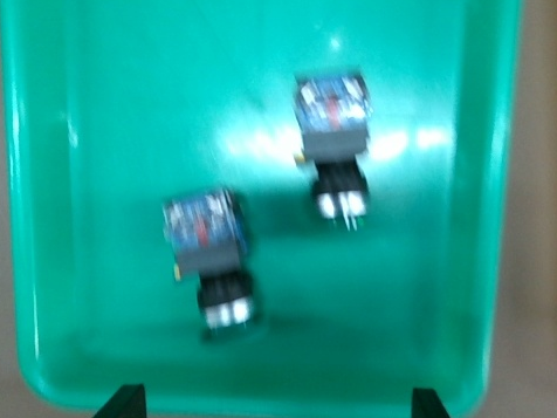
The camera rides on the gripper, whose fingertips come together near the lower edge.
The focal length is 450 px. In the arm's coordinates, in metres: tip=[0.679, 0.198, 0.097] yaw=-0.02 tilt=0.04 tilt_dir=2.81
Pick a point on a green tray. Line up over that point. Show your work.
Green tray: pixel (152, 63)
Going straight down, the gripper lands at: (298, 321)
Gap right in the image ≈ -0.077 m
Gap up in the image ≈ 0.144 m
Image right, in the arm's axes = (cos(yaw), sin(yaw)) = (cos(-0.02), sin(-0.02)) = (1.000, -0.020)
Image up, in the arm's axes = (-sin(yaw), cos(yaw)) = (0.020, 1.000)
Move = gap right × image right + gap up × image up = -0.077 × (1.000, -0.020) + 0.144 × (0.020, 1.000) = (-0.074, 0.146) m
New position = tip + move = (0.679, 0.198) + (-0.074, 0.146) = (0.605, 0.344) m
Distance to move = √((-0.074)² + 0.146²) = 0.164 m
Lined up before moving (within 0.02 m)? 0.164 ≥ 0.02, so no
